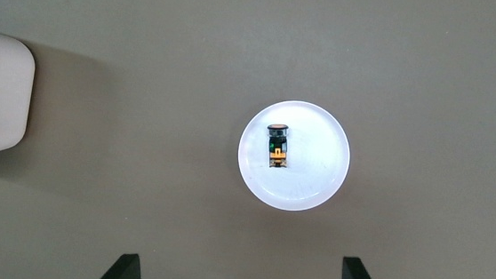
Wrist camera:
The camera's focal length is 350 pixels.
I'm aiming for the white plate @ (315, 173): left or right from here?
Looks like right.
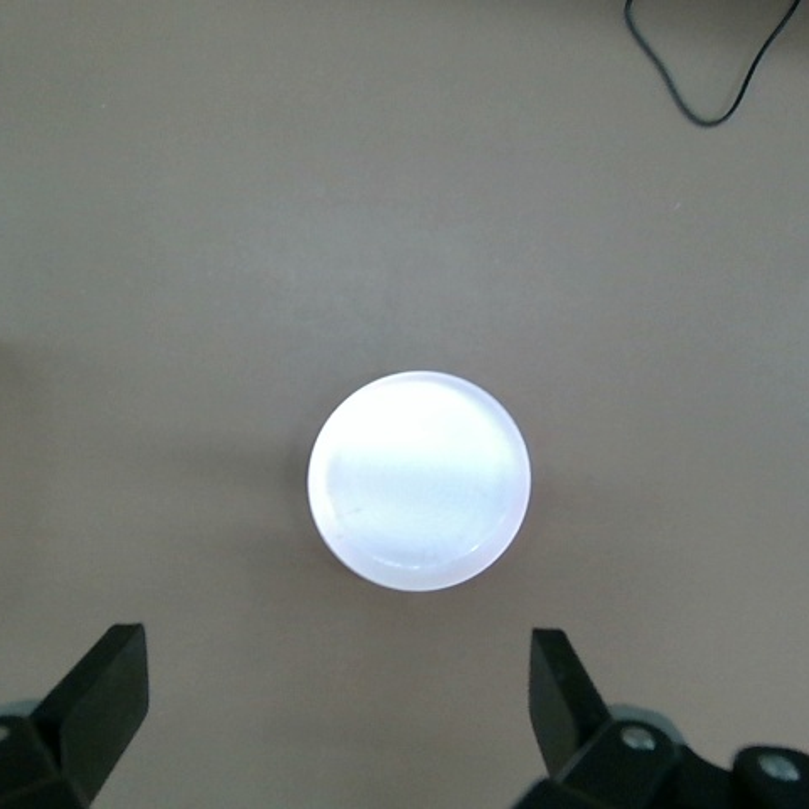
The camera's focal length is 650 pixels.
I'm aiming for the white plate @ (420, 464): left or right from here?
Looks like right.
